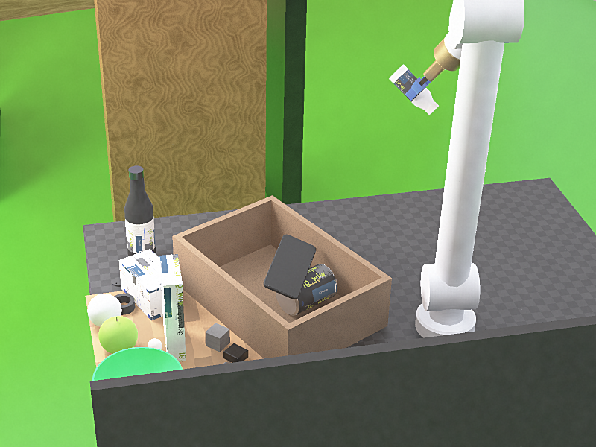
Input: Which lies at the greater depth: the point at (279, 150) or the point at (308, 228)?
(A) the point at (308, 228)
(B) the point at (279, 150)
Output: B
Input: Could you estimate how far the can seen at (311, 290) is from the camera?
(A) 1.46m
(B) 2.13m
(C) 1.00m
(D) 3.10m
Output: B
Input: Give an estimate of the distance between the can seen at (311, 290) and the box seen at (143, 281).
(A) 0.18m
(B) 0.63m
(C) 0.10m
(D) 0.34m
Output: D
Input: What's the depth of the block seen at (235, 353) in this frame?
(A) 0.56m
(B) 1.06m
(C) 2.03m
Output: C
Input: checking depth order, the point at (28, 418) or the box seen at (143, 281) nearer the camera?
(A) the point at (28, 418)
(B) the box seen at (143, 281)
Output: B
Input: Estimate the camera's range to the point at (289, 199).
(A) 3.72m
(B) 2.24m
Output: A
Input: Is the point at (325, 443) set back farther from the camera than the point at (145, 286)?
(A) No
(B) Yes
Output: A
